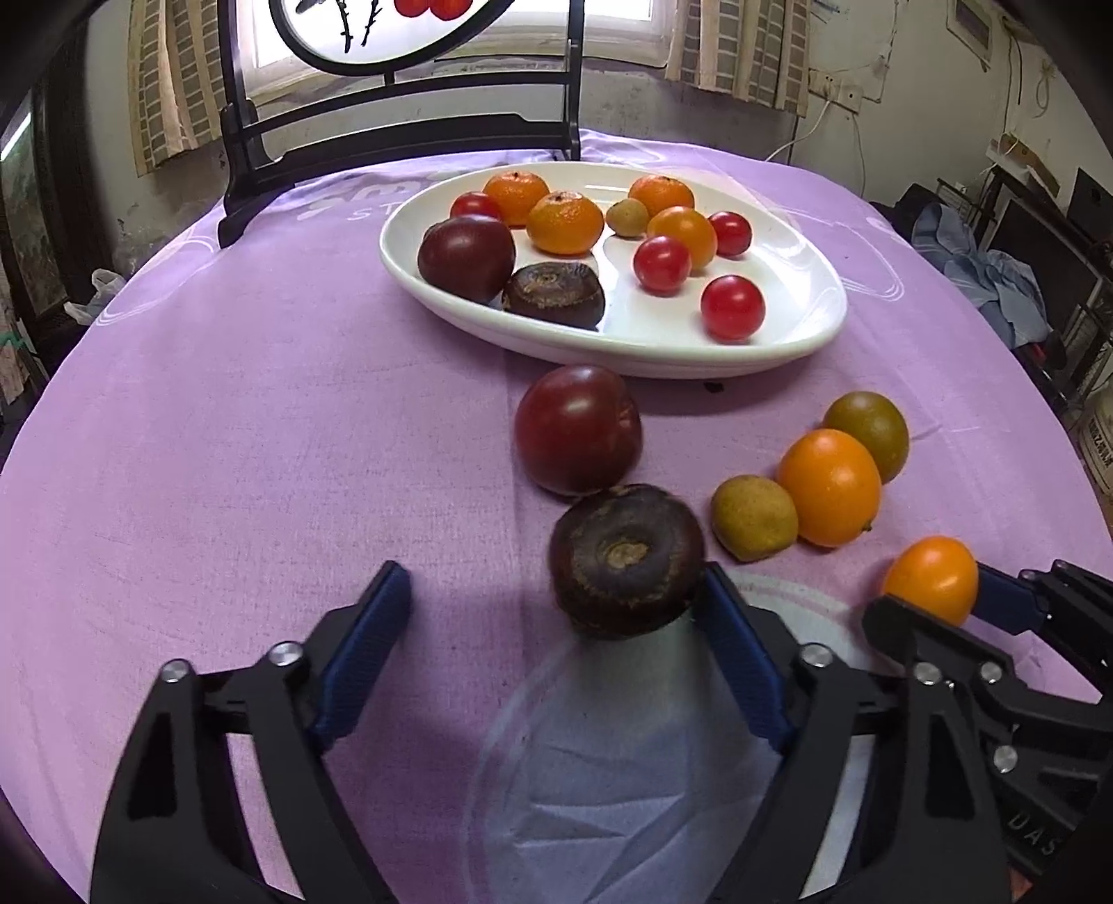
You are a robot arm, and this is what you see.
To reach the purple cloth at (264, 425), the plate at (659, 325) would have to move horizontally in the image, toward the left.
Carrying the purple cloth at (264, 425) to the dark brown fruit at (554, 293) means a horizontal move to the right in the frame.
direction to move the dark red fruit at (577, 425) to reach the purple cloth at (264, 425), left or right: left
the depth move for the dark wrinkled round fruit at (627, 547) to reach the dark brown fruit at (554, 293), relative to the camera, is farther
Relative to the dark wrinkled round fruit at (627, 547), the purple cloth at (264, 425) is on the left in the image.
